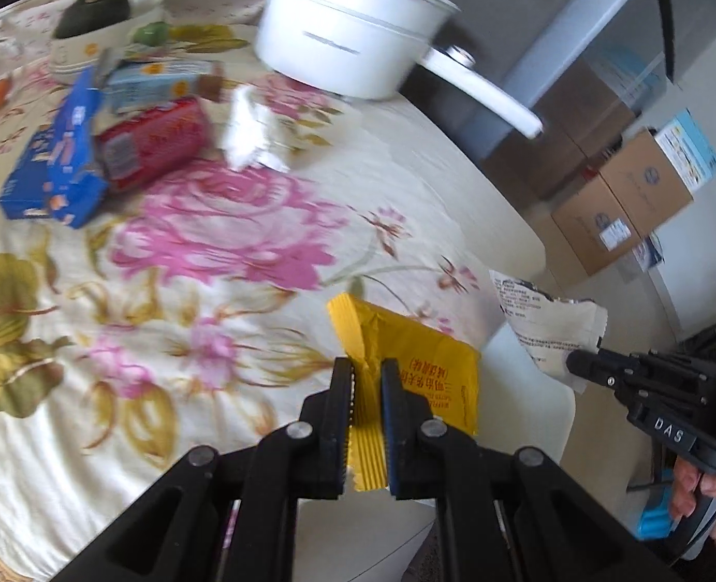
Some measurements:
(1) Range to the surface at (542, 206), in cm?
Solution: 114.1 centimeters
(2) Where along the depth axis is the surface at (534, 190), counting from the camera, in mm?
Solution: 1029 millimeters
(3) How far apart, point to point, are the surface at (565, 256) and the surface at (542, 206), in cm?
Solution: 24.7 centimeters
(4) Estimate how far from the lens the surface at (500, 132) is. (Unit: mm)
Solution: 445 millimeters
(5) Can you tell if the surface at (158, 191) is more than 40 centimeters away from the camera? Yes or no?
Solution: No
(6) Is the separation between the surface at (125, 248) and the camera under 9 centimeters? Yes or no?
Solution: No
